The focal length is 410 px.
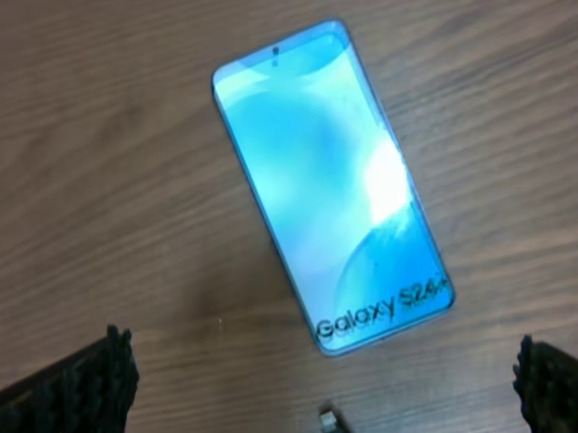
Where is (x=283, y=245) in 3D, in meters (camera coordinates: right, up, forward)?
(-0.002, -0.015, 0.205)

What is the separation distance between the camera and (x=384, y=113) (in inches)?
7.96

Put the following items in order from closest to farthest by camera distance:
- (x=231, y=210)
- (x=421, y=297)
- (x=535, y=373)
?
(x=535, y=373) < (x=421, y=297) < (x=231, y=210)

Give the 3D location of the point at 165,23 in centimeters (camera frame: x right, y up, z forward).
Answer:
(-6.5, 10.3, 22.0)

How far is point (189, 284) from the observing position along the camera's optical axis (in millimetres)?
221

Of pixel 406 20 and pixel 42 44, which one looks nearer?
pixel 406 20

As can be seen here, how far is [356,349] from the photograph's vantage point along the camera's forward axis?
0.209 meters

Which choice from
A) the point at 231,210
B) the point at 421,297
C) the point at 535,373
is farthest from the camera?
the point at 231,210

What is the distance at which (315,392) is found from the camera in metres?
0.213

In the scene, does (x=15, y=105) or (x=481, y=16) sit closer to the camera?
(x=481, y=16)

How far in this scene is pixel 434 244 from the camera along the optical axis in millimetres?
196

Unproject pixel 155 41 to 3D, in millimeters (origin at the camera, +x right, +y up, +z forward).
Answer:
(-70, 93, 221)

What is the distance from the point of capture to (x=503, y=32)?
0.196m

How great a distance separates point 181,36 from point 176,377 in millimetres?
181

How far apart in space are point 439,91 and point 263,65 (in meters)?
0.090

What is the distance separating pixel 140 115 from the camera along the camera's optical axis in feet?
0.732

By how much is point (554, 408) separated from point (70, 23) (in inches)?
10.57

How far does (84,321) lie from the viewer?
23.0cm

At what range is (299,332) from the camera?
0.700ft

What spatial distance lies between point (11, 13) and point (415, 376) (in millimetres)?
290

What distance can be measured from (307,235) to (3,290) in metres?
0.170

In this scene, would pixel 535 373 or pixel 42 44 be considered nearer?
pixel 535 373

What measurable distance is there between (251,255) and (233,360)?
5.7 centimetres
